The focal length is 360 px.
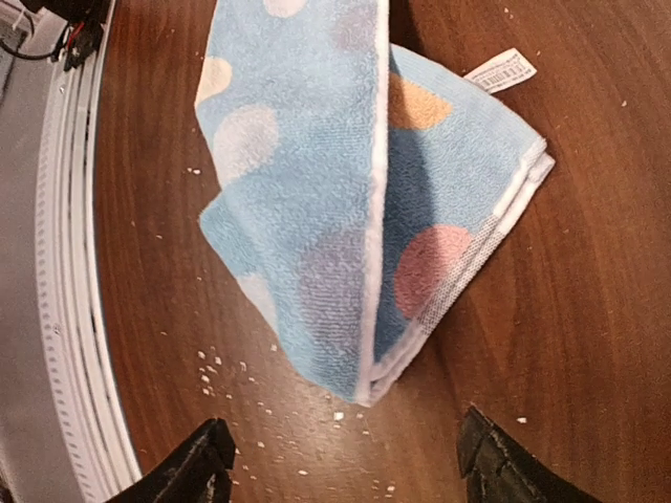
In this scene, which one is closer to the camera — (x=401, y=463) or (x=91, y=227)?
(x=401, y=463)

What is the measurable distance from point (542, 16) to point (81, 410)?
454 millimetres

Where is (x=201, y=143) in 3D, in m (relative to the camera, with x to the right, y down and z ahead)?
(-0.090, -0.069, 0.212)

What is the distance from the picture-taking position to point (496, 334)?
0.477ft

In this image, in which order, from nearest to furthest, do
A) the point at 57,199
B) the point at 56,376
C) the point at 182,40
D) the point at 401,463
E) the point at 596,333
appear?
the point at 596,333, the point at 401,463, the point at 182,40, the point at 56,376, the point at 57,199

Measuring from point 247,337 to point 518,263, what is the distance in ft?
0.47

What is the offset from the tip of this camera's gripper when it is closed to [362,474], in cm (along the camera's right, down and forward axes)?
(1.0, 6.2, 6.7)

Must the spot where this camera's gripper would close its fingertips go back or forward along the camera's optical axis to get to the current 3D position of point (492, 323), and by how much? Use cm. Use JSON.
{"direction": "forward", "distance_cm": 5.4}

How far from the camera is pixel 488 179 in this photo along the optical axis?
14.6 centimetres

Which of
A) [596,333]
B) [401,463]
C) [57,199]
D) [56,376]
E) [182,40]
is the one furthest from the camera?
[57,199]

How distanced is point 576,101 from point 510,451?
0.16 m

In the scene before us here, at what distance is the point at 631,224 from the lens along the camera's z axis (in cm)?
12.6

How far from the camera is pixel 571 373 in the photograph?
0.429ft

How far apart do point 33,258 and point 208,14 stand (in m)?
0.31

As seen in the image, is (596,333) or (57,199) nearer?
(596,333)

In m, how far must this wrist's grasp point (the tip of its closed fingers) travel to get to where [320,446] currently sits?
0.09

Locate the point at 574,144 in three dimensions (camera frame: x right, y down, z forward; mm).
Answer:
(111, -50, 138)

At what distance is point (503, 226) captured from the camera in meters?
0.15

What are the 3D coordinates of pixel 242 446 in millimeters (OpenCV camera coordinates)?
(-58, 118, 184)

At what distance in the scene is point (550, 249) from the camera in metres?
0.14

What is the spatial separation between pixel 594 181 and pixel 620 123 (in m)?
0.04

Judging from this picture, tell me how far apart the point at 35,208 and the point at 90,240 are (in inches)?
5.89

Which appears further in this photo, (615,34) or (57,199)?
(57,199)

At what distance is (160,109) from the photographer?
232mm

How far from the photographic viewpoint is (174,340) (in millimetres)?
207

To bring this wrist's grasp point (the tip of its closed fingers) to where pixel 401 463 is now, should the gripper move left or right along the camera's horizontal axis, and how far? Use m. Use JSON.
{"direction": "right", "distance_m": 0.028}

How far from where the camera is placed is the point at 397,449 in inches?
6.10
